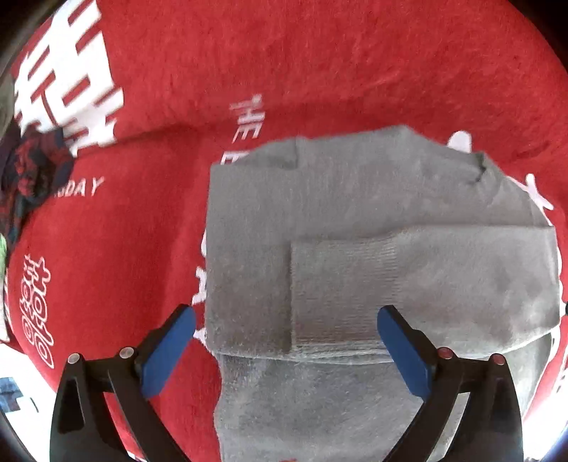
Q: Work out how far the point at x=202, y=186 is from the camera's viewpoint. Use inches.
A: It's 8.6 in away.
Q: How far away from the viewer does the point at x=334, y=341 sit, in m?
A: Depth: 0.126 m.
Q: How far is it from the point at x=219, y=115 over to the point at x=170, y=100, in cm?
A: Around 6.0 cm, point to point.
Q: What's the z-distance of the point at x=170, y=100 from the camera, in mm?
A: Close to 166 mm.
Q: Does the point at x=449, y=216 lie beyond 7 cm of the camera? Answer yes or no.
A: yes
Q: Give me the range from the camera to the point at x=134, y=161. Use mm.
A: About 221 mm.
